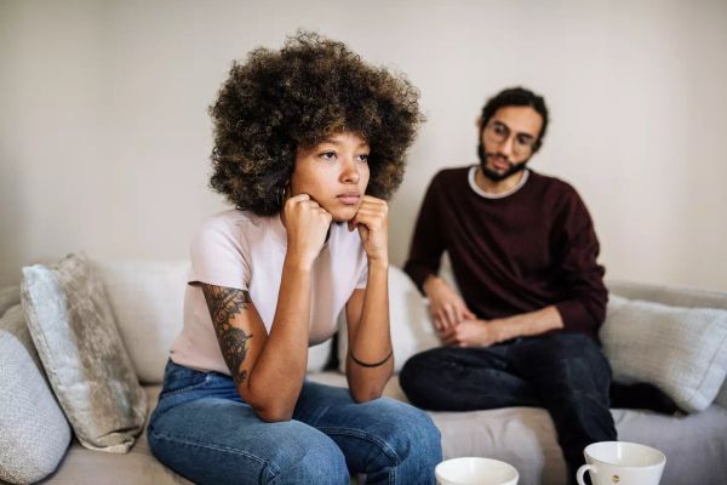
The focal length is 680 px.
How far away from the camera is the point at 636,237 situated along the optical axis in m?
2.57

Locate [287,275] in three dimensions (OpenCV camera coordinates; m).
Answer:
(-0.13, 0.06, 1.20)

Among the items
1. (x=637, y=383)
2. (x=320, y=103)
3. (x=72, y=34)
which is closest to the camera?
(x=320, y=103)

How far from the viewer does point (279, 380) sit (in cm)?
114

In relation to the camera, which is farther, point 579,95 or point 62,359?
point 579,95

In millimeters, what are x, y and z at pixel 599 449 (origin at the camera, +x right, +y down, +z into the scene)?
(379, 332, 1090)

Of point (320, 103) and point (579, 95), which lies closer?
point (320, 103)

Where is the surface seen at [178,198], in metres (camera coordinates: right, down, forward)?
(-0.65, -0.16, 2.40)

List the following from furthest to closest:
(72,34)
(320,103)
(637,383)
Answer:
(72,34) > (637,383) > (320,103)

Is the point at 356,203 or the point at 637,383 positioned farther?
the point at 637,383

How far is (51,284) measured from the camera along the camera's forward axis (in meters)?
1.45

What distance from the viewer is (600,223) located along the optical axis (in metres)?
2.59

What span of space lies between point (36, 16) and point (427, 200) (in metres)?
1.44

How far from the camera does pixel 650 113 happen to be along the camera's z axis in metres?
2.55

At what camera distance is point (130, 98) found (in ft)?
7.66

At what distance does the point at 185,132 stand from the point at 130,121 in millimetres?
188

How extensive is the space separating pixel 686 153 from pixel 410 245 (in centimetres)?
110

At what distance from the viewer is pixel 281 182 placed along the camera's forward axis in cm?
133

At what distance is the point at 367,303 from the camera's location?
1338mm

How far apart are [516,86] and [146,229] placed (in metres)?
1.41

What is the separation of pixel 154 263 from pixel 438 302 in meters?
0.87

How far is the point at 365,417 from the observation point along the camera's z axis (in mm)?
1239

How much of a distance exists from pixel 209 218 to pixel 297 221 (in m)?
0.18
